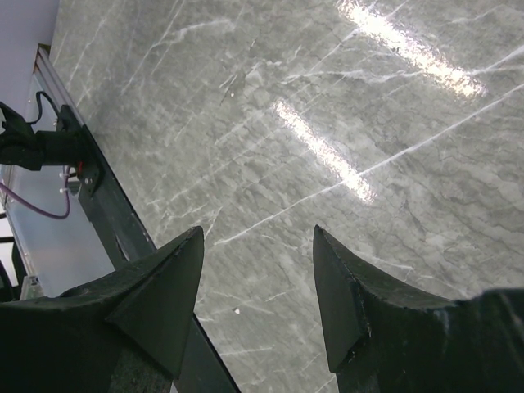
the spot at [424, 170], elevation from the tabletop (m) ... 0.000
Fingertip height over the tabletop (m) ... 0.145
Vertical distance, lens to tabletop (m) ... 0.256
